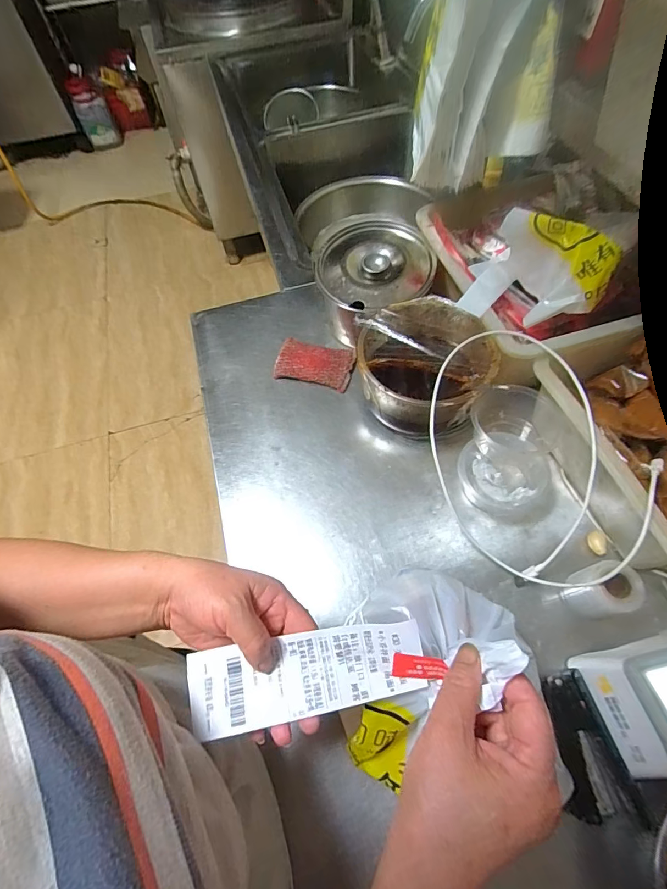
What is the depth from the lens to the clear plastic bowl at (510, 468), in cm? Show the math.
Edges: (458, 473), (551, 473)
Actual size across the line of sight ~ 11.7 cm
Size in pixels = 551 - 458 = 93 px
Focal length ~ 420 px
Distance = focal length * actual size / size in pixels = 420 * 11.7 / 93 = 52.8 cm
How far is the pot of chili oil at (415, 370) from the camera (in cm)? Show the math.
Edges: (356, 359), (501, 359)
Actual size across the line of sight ~ 19.6 cm
Size in pixels = 501 - 356 = 145 px
Distance = focal length * actual size / size in pixels = 420 * 19.6 / 145 = 56.8 cm
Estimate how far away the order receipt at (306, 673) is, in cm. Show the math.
Edges: (189, 698), (422, 652)
Actual size across the line of sight ~ 17.0 cm
Size in pixels = sqrt((422 - 189)**2 + (698 - 652)**2) = 237 px
Distance = focal length * actual size / size in pixels = 420 * 17.0 / 237 = 30.1 cm
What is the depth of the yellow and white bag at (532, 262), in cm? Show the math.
Edges: (581, 222), (525, 330)
Actual size across the line of sight ~ 14.8 cm
Size in pixels = sqrt((581 - 525)**2 + (330 - 222)**2) = 122 px
Distance = focal length * actual size / size in pixels = 420 * 14.8 / 122 = 51.0 cm
